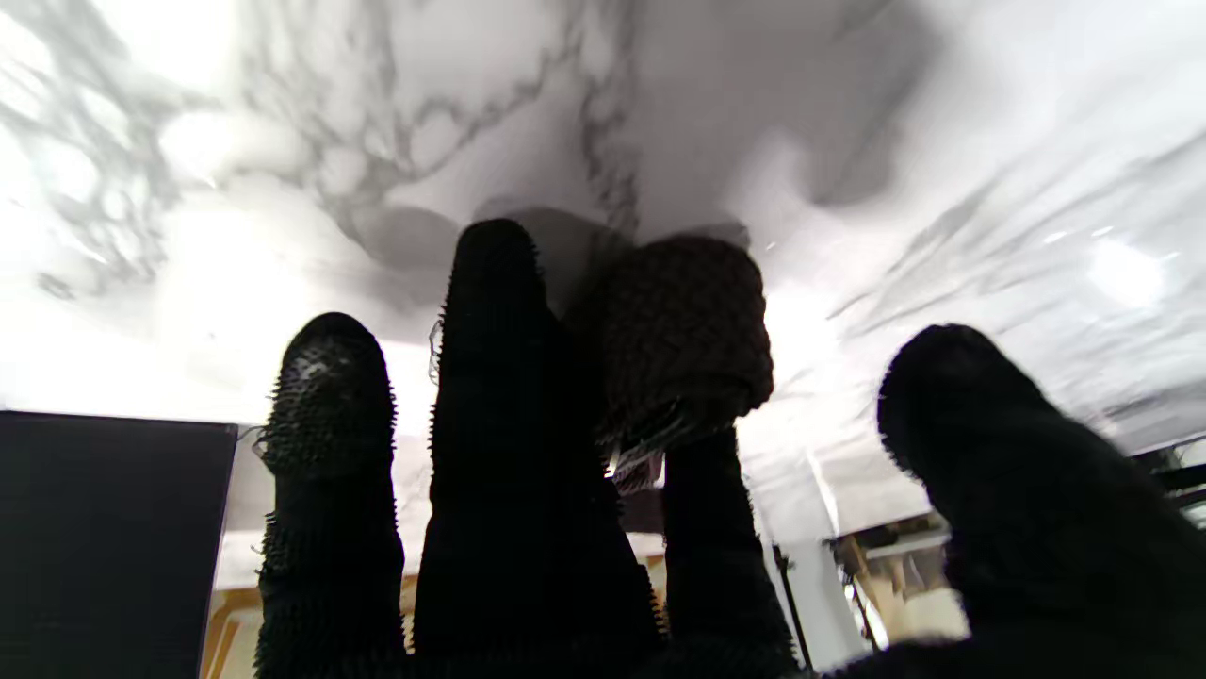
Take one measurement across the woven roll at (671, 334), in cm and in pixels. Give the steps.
True size ≈ 4.6 cm
Endpoints: (646, 243), (700, 439)
Size in pixels = √((700 - 646)² + (439 - 243)²) = 203 px
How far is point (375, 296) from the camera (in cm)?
12.4
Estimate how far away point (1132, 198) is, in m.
0.142
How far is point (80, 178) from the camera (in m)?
0.084
